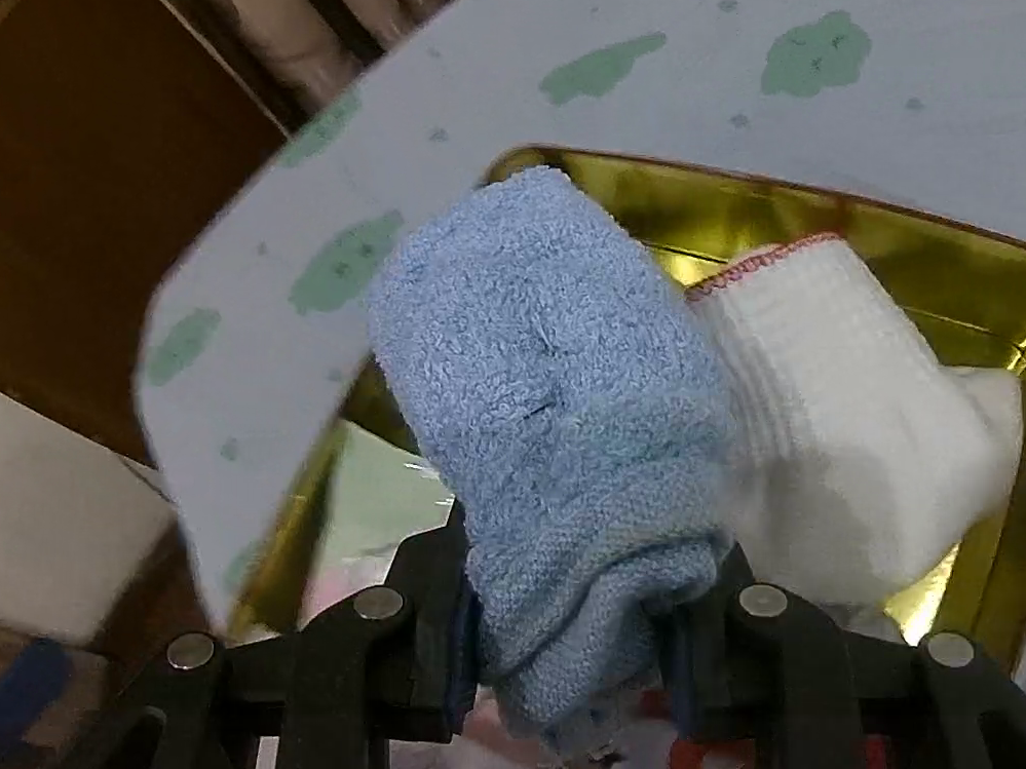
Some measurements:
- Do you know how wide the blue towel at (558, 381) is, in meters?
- roughly 0.05 meters
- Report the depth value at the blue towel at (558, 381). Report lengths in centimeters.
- Approximately 10 centimeters.
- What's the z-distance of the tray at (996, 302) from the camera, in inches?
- Roughly 5 inches.
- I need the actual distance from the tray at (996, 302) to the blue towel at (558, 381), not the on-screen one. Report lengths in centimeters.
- It's about 12 centimeters.
